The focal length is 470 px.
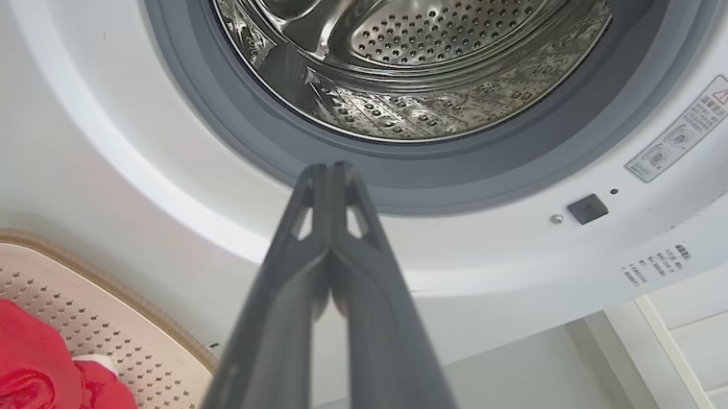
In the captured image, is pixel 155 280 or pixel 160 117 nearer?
pixel 160 117

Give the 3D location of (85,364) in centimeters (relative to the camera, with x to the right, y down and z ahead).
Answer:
(-26.2, 15.1, 44.7)

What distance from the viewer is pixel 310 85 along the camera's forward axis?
683 millimetres

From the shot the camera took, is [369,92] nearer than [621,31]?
No

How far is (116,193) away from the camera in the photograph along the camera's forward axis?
38.1 centimetres

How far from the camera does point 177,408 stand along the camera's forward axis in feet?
1.548

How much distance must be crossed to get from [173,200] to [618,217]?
354mm

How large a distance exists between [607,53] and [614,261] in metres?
0.159

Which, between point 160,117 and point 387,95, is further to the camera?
point 387,95

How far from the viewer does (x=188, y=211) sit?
39.8cm

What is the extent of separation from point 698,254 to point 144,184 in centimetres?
43.1

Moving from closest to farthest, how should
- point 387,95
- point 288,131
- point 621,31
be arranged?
point 621,31 < point 288,131 < point 387,95

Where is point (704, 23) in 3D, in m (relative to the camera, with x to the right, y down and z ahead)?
(0.195, -0.103, 0.266)

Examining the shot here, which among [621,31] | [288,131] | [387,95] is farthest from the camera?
[387,95]

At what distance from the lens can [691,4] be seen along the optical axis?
259 millimetres

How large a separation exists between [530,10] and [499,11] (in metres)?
0.044

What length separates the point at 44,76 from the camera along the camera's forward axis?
1.014 ft

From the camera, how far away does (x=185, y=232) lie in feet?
1.321

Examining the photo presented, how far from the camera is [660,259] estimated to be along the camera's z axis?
1.223 feet

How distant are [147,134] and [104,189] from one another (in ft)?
0.211

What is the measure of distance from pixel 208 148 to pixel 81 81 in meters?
0.104

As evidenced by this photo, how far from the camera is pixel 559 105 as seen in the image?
13.99 inches

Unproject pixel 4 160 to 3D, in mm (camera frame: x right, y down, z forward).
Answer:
(-297, -35, 369)
